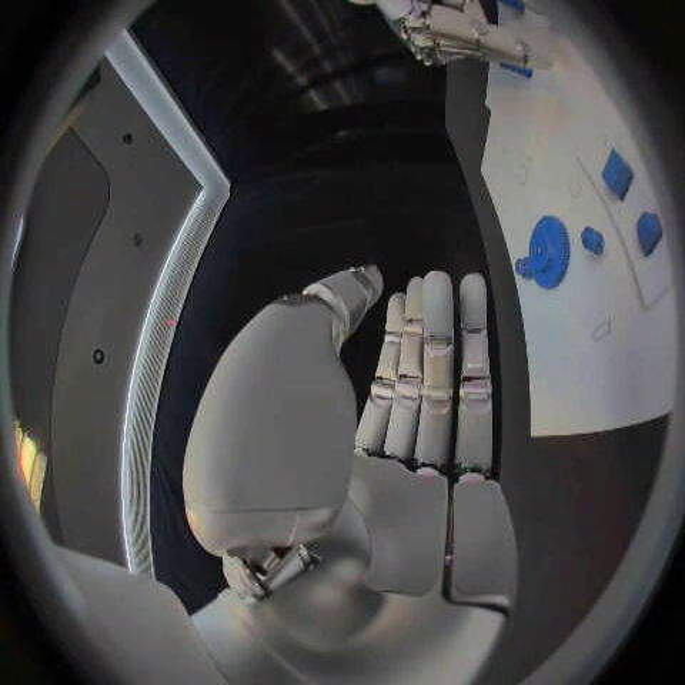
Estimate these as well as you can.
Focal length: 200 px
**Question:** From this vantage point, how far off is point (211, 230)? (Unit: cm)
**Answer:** It's 133.1 centimeters away.

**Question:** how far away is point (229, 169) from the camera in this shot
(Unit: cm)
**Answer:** Its depth is about 130.7 centimeters.

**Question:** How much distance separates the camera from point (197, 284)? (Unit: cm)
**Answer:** 121.7 centimeters or so.

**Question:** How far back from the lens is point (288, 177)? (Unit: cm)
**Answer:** It's 118.9 centimeters away.

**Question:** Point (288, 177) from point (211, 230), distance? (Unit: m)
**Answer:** The distance is about 0.778 meters.

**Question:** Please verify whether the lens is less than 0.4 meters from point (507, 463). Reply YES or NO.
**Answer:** YES

